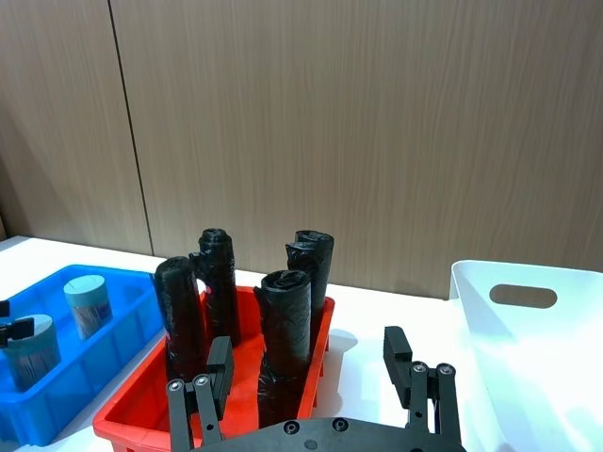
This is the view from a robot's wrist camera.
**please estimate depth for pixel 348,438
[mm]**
~105 millimetres.

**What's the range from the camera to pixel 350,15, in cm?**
~50.6 centimetres.

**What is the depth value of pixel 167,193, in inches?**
~27.8 inches.

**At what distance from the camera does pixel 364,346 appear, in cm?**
~50.9 centimetres.

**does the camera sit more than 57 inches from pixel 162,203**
No.

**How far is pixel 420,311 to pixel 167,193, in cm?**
~50.0 centimetres.

